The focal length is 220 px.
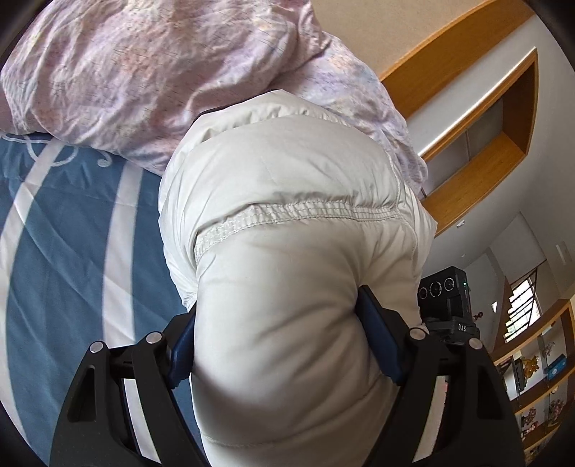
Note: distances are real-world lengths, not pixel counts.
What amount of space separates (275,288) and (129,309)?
0.502 ft

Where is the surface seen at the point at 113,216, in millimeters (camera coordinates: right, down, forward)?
(-181, -18, 178)

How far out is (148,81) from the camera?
0.154m

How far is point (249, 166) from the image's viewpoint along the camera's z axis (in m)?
0.104

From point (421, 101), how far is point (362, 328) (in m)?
0.621

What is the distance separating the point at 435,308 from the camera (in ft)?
0.628

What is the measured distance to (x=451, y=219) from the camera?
48.75 inches

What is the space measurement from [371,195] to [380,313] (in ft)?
0.237

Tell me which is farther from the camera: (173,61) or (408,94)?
(408,94)

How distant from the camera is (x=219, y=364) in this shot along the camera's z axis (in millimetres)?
71

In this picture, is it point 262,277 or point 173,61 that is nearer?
point 262,277

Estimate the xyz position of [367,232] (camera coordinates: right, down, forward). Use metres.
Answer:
(0.043, 0.000, 0.113)

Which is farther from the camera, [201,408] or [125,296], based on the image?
[125,296]

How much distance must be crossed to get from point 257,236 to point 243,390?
63 millimetres

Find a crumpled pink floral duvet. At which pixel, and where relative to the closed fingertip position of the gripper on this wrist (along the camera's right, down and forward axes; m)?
(143,72), offset (-0.146, -0.199, 0.014)

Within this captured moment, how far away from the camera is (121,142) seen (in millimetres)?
183

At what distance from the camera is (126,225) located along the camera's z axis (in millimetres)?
186

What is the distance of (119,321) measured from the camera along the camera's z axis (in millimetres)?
134
